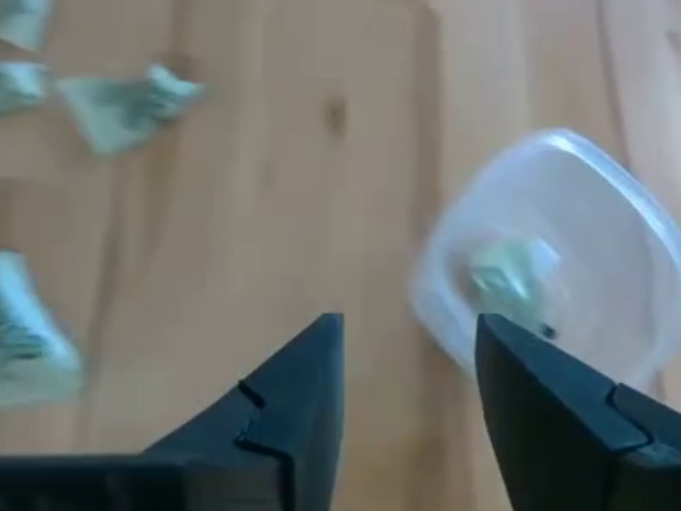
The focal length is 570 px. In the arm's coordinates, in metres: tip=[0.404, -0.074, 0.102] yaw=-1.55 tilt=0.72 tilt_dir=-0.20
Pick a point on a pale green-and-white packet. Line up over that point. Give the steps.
Pale green-and-white packet: pixel (23, 362)
Going straight down, the gripper lands at: (342, 394)
Error right in the image ≈ -0.104 m
Error up in the image ≈ 0.006 m
Image right, in the arm's axes = (cos(yaw), sin(yaw)) = (cos(-1.55), sin(-1.55)) = (0.021, -1.000)
Image up, in the arm's axes = (-sin(yaw), cos(yaw)) = (1.000, 0.021)
Move = error right * image right + error up * image up = -0.104 * (0.021, -1.000) + 0.006 * (1.000, 0.021) = (0.004, 0.104) m
Goal = tip + move = (0.404, -0.074) + (0.004, 0.104) = (0.408, 0.030) m
Distance to move = sqrt(0.004^2 + 0.104^2) = 0.104 m
Lined up to begin with (within 0.02 m)? 0.104 >= 0.02, so no
